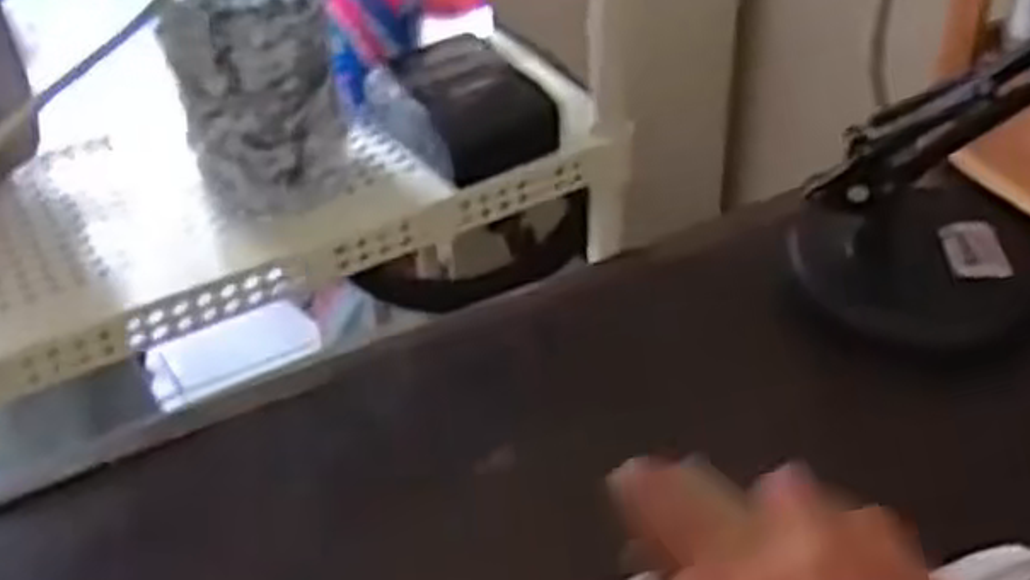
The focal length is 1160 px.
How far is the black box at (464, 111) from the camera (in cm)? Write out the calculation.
Edge pixels: (445, 39), (516, 166)
Actual size ≈ 8.5 cm
Apparent size = √((516 − 445)² + (166 − 39)²) = 145 px
Depth = focal length × actual size / apparent size = 1160 × 8.5 / 145 = 68.0 cm
